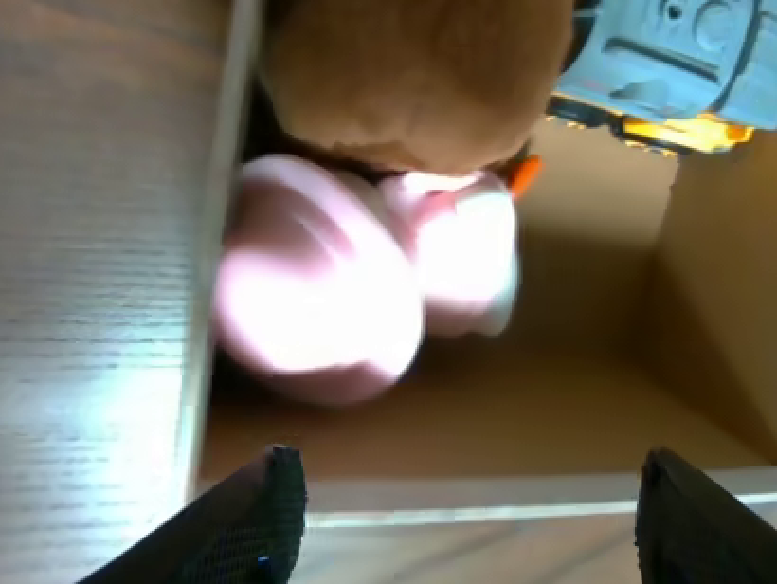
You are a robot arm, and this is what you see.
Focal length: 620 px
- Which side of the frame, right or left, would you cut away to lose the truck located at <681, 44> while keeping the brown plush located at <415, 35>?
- right
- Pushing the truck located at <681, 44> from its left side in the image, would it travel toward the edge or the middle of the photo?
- the edge
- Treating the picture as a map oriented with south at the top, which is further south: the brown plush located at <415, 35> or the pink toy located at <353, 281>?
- the brown plush
